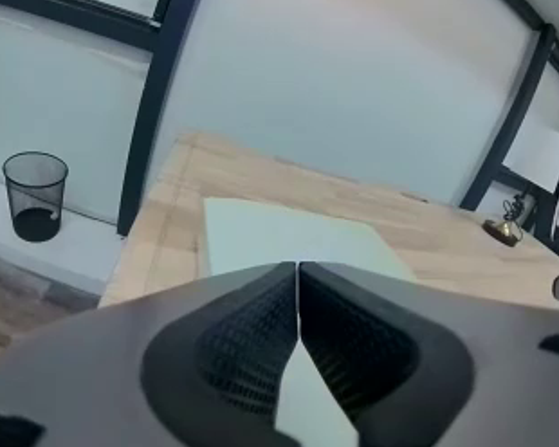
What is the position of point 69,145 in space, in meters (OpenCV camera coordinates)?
(-0.801, -0.242, 0.871)

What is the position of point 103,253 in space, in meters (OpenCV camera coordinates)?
(-0.676, 0.148, 1.006)

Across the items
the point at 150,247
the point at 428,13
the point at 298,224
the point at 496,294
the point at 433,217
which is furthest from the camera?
the point at 428,13

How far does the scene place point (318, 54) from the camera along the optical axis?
813 mm

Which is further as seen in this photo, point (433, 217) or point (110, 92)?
point (110, 92)

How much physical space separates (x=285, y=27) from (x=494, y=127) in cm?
120.3

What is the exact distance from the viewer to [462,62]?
2.940ft

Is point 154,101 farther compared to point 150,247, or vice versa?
point 154,101

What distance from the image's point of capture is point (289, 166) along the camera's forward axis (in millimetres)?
607

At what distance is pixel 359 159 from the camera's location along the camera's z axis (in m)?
1.091

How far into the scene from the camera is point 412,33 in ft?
2.627

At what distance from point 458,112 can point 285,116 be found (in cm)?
83.2

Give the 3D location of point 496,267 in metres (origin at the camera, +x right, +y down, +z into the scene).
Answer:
(0.491, 0.133, 0.547)

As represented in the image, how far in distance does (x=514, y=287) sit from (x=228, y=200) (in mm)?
610

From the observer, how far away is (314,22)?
29.24 inches

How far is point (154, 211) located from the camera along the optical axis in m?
0.322

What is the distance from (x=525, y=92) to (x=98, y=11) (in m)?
1.909

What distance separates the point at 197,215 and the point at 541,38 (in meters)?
1.765

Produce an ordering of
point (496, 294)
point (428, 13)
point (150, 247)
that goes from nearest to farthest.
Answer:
1. point (150, 247)
2. point (496, 294)
3. point (428, 13)

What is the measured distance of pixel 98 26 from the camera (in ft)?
2.033

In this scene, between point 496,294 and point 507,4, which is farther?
point 507,4

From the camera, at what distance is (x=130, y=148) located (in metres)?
0.859

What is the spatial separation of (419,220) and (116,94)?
1.014 m
